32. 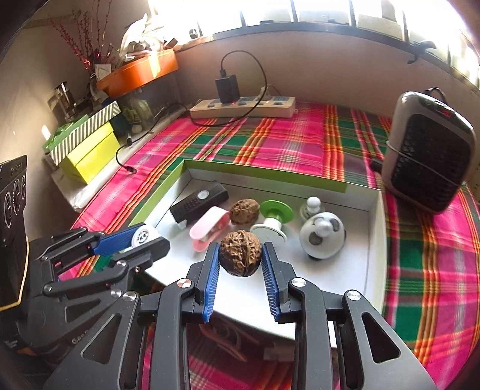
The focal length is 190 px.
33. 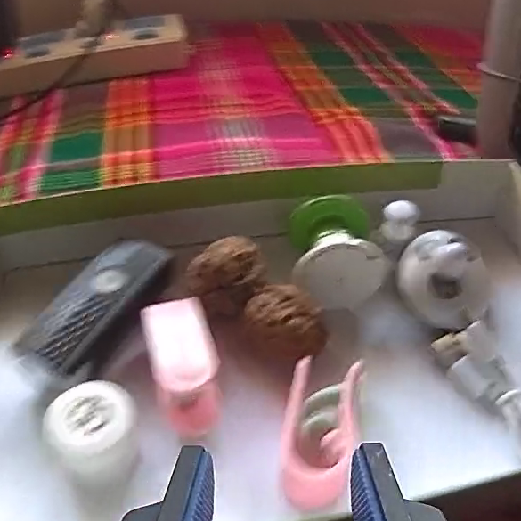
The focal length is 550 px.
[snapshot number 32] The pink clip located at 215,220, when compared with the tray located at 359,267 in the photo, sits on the left.
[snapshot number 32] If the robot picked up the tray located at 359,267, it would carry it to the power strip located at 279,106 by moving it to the left in the frame.
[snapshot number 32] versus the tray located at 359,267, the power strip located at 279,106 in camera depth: farther
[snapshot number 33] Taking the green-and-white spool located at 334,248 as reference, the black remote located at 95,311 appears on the left side in the photo.
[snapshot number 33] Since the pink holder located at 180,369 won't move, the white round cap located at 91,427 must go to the right in the image to meet it.
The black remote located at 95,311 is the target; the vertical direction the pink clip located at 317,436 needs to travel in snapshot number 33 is up.
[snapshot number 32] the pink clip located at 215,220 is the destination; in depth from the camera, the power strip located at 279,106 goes closer
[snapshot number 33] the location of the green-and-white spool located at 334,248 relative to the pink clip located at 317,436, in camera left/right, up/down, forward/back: 0.8 cm right, 6.0 cm up and 2.6 cm forward
